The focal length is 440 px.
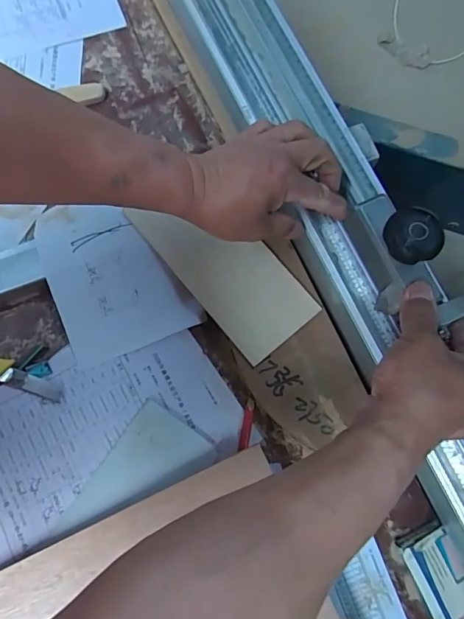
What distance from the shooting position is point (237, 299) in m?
0.497

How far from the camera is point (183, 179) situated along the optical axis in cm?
34.0

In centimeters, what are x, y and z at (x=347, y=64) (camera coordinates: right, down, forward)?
(42.1, -89.5, 162.4)

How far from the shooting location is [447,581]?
0.450 meters

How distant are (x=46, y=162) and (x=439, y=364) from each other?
0.978ft

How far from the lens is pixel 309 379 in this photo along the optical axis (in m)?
0.485

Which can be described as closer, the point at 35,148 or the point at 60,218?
the point at 35,148

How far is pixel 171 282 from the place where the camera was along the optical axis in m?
0.506

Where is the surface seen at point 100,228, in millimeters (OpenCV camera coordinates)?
(-150, -93, 508)

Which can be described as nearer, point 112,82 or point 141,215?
point 141,215

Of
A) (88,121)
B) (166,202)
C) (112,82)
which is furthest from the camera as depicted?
(112,82)

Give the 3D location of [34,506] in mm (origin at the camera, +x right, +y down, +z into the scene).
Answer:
(-208, 208, 469)

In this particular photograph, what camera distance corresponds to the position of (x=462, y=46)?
1.526 metres

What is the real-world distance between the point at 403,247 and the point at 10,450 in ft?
1.461

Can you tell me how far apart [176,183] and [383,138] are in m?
0.646

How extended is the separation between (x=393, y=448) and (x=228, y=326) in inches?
9.79

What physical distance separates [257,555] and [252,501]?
3.6 centimetres

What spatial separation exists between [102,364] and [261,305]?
19.0 cm

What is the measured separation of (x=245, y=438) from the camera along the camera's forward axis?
19.30 inches

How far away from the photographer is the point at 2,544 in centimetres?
45.8

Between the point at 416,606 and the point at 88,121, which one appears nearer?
the point at 88,121

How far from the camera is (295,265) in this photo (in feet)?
1.605

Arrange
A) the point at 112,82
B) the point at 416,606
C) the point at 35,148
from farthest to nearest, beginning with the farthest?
the point at 112,82 > the point at 416,606 > the point at 35,148
